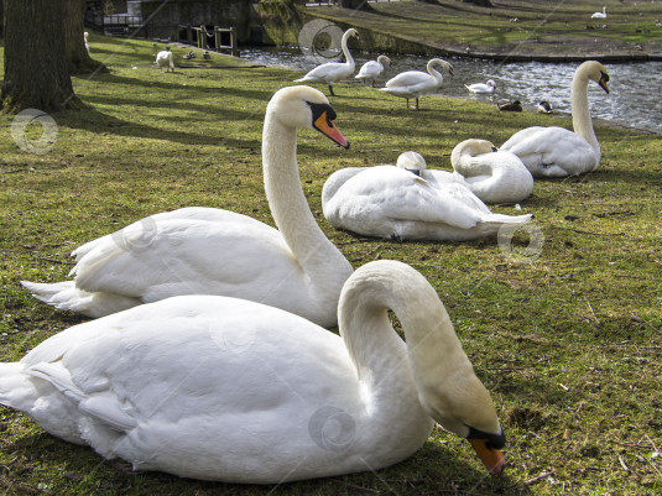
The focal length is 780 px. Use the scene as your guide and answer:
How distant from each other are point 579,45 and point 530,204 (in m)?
21.5

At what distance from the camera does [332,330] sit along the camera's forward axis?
4562 mm

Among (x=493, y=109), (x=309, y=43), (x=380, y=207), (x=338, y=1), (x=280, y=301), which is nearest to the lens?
(x=280, y=301)

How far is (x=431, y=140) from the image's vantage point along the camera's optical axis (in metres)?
11.0

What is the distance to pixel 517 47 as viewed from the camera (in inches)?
1042

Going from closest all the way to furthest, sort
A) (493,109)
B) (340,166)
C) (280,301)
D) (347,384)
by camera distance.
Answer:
(347,384), (280,301), (340,166), (493,109)

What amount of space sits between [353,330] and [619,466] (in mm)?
1245

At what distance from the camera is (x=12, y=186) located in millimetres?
8040

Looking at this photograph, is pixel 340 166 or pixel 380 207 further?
pixel 340 166

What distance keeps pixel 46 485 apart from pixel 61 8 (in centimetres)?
1036

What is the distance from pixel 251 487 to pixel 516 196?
499 cm

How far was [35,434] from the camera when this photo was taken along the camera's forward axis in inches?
138

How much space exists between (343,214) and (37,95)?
26.0ft

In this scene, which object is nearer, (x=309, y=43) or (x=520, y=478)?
(x=520, y=478)

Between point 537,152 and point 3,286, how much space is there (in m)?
5.53

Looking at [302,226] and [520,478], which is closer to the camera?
[520,478]

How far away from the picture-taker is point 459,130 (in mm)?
11824

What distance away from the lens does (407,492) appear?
10.2 feet

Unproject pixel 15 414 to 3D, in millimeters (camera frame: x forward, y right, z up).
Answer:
(3699, -1513, -801)

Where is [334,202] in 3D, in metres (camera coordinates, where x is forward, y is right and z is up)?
(6.54, 0.03, 0.38)

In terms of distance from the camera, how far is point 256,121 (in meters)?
12.4

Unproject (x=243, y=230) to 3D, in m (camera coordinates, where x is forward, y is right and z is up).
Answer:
(4.47, -0.50, 0.10)

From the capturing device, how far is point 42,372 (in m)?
3.23
